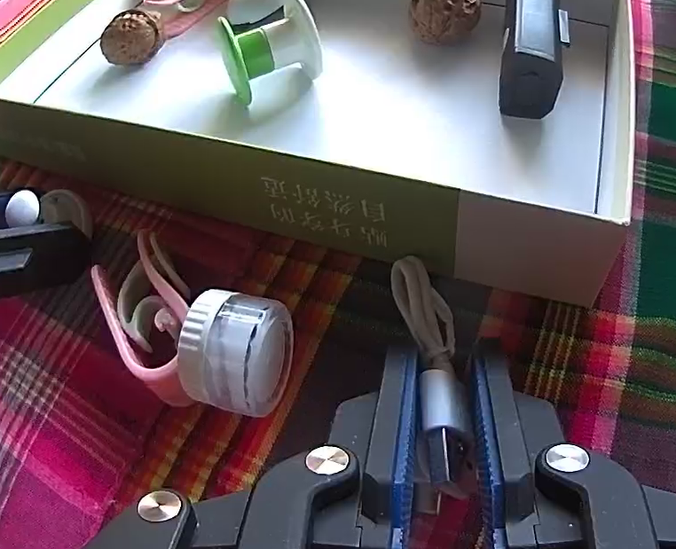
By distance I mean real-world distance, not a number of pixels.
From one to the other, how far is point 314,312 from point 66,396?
7.6 centimetres

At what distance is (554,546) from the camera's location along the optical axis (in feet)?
0.21

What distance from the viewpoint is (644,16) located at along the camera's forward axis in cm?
20.3

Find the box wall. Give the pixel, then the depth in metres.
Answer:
(531,256), 0.119 metres

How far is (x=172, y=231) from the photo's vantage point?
165mm

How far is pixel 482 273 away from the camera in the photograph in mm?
132

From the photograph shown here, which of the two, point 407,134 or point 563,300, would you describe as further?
point 407,134

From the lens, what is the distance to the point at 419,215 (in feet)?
0.40

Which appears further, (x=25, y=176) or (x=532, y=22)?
(x=25, y=176)

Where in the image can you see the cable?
(443, 425)

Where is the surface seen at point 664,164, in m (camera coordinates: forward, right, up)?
(0.153, 0.106, 0.035)

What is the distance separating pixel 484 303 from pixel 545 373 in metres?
0.02

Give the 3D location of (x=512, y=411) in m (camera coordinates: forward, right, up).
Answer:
(0.091, 0.030, -0.025)

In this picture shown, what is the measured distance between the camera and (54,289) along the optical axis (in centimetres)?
16.0

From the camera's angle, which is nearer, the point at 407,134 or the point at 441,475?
the point at 441,475

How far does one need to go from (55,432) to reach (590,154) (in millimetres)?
181

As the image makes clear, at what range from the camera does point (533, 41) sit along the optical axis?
0.501 feet

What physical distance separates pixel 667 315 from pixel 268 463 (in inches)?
4.27

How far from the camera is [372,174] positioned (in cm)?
11.6
